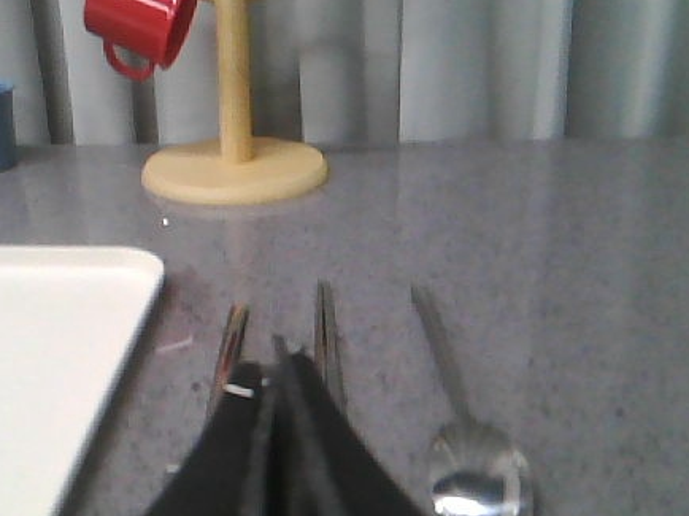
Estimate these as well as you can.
In the eye-in-hand camera, the up/down gap between the gripper's aim and the spoon at column 480, row 473 is 12.1 cm down.
The spoon at column 480, row 473 lies to the gripper's right.
